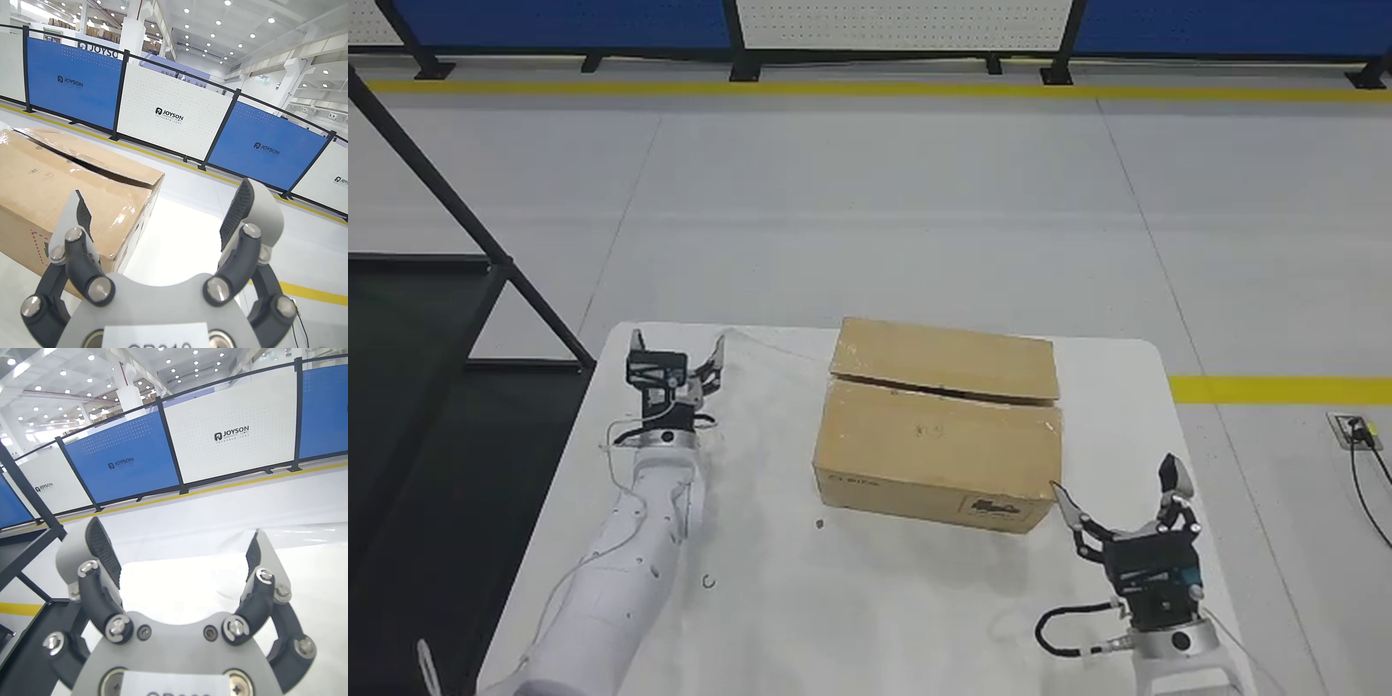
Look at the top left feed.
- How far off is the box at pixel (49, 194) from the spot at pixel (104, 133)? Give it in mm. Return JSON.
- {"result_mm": 2480}
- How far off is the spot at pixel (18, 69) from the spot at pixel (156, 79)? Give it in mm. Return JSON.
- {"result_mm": 2063}
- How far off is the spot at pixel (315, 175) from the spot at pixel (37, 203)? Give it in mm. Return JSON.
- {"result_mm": 3260}
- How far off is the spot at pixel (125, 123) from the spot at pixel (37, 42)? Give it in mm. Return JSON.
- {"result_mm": 1554}
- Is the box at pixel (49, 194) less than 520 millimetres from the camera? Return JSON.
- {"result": true}
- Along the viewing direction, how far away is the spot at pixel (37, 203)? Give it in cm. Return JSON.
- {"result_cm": 20.3}
